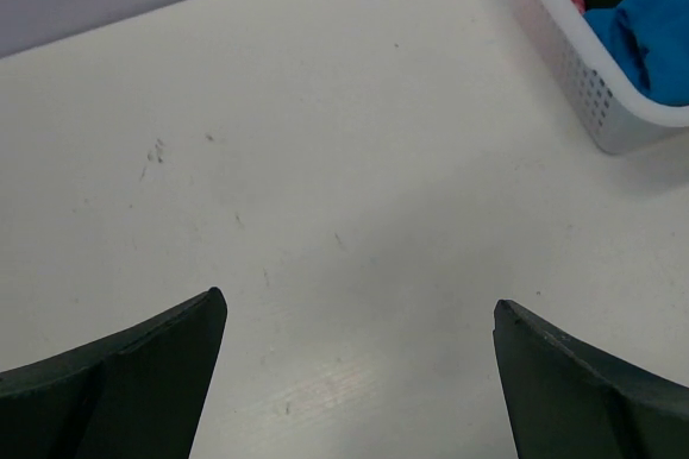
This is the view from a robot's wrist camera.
- the blue cloth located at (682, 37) z distance from camera: 0.324 m
- the blue cloth L-R distance from jaws: right 0.217 m
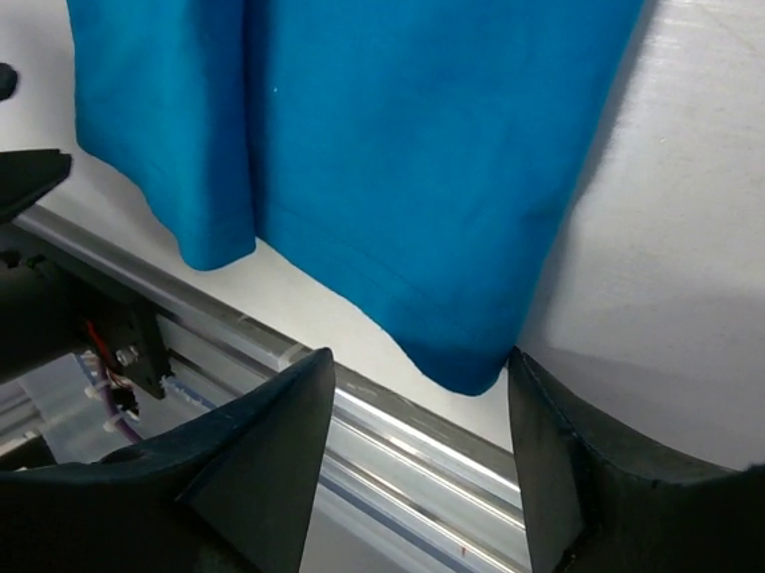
- the blue cloth located at (422, 114) z distance from camera: 0.128 m
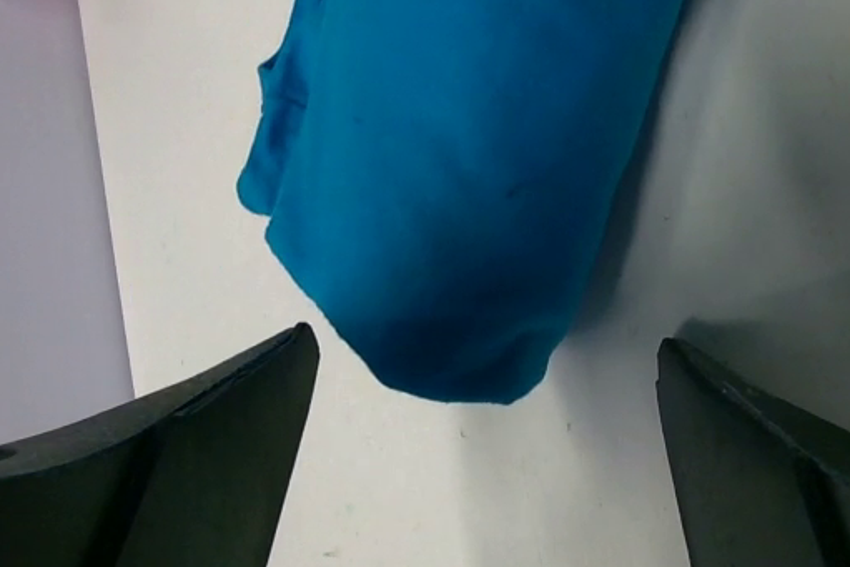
- the blue cloth located at (484, 49) z distance from camera: 0.126 m
